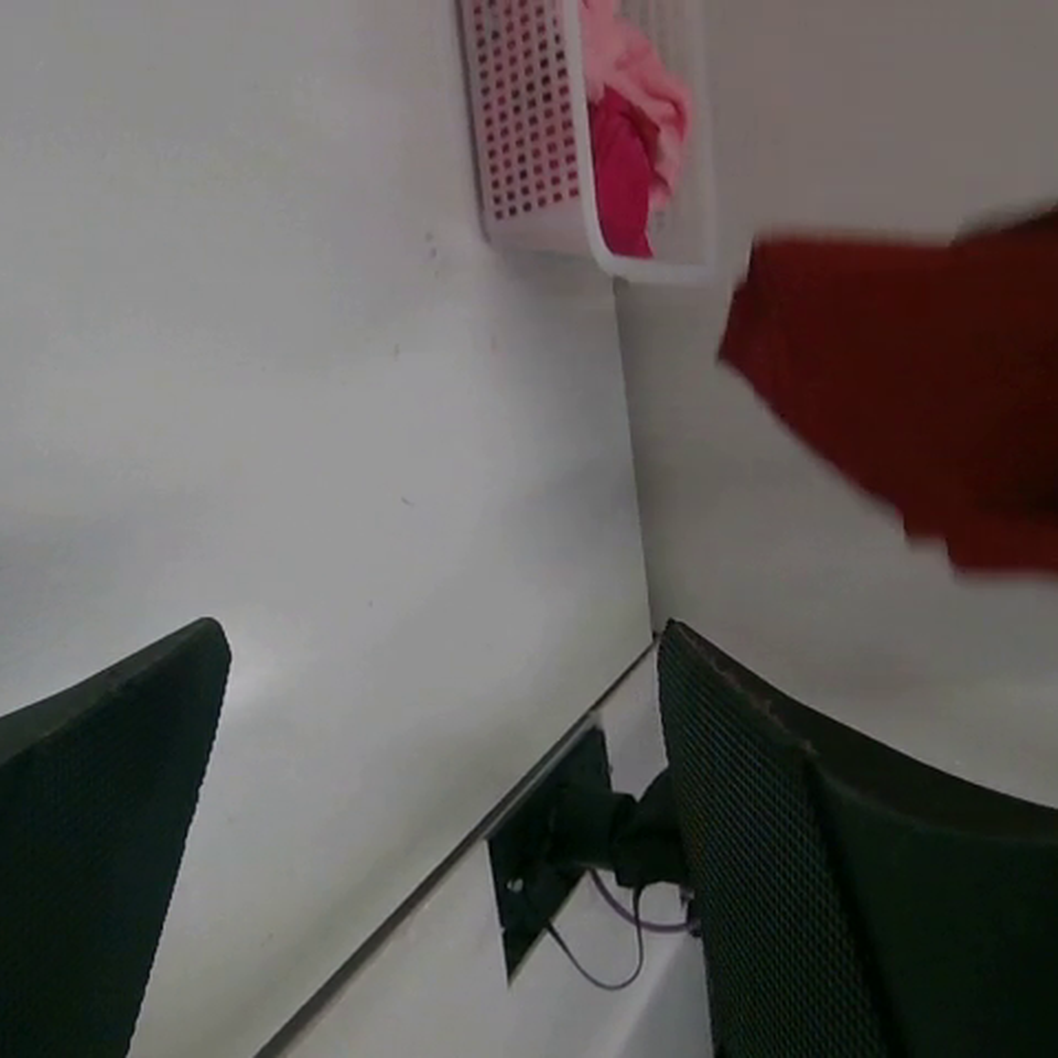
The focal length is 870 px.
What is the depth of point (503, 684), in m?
0.658
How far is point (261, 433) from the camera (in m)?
0.452
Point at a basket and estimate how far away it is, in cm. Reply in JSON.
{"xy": [523, 49], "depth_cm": 56.8}
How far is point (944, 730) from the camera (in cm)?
81.0
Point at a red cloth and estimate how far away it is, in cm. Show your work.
Location: (620, 131)
Endpoints: (624, 100), (624, 254)
Size in pixels = 254 - 100 = 154 px
Real size ~ 11.5 cm
Distance = focal length * real size / size in pixels = 870 * 11.5 / 154 = 65.0 cm
